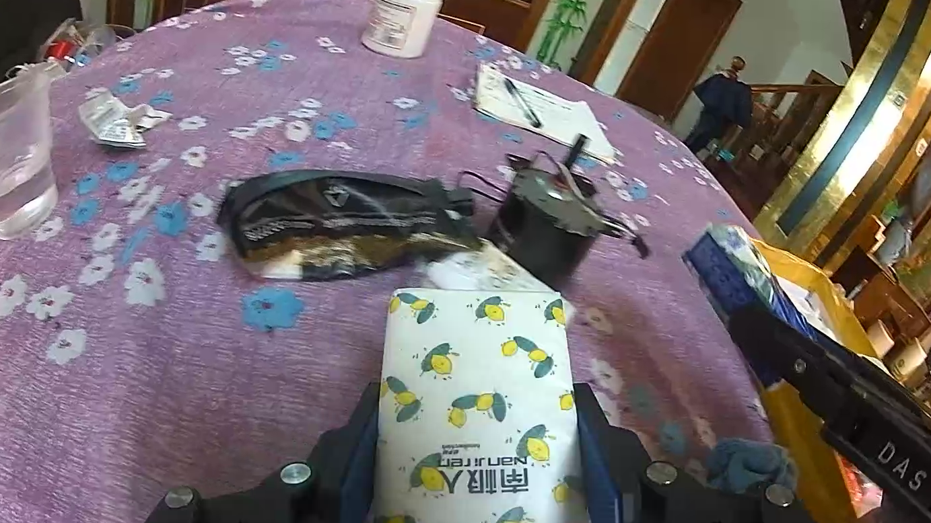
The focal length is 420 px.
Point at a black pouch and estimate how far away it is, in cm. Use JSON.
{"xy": [305, 224], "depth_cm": 17.5}
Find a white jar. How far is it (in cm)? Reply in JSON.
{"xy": [406, 3], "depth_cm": 41.6}
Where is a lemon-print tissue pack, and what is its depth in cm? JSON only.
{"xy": [478, 461], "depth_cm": 9.1}
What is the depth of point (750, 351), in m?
0.14
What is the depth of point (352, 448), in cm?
8.3
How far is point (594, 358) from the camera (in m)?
0.22
